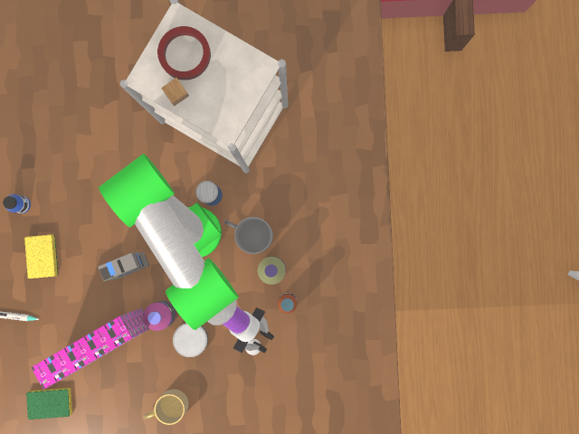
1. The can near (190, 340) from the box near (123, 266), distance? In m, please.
0.27 meters.
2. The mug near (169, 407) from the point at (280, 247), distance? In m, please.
0.48 meters.
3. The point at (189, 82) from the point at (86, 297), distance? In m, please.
0.75 meters.
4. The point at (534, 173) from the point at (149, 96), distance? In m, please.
1.63 meters.
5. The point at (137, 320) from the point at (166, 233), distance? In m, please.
0.50 meters.
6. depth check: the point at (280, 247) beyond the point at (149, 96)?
Yep.
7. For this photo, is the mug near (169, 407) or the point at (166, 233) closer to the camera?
The point at (166, 233).
